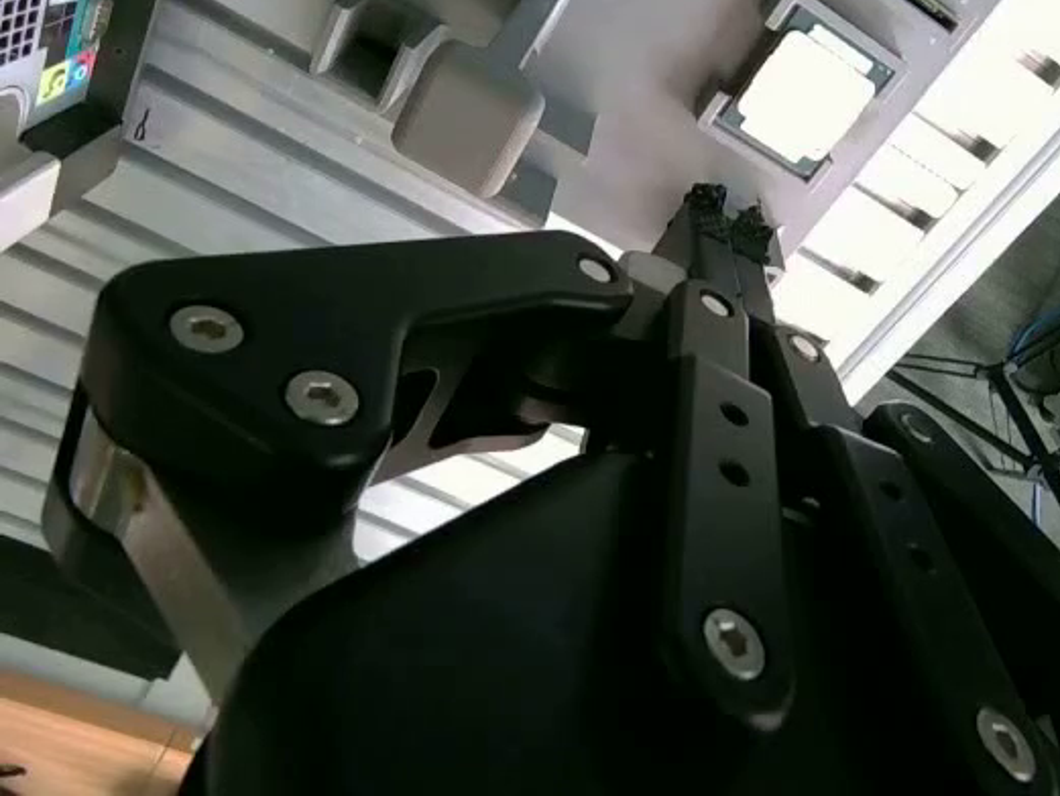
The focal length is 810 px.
1. Compared to 10 cm, is the small square silvery cpu wider?
no
2. depth from camera for the small square silvery cpu
30.8 cm
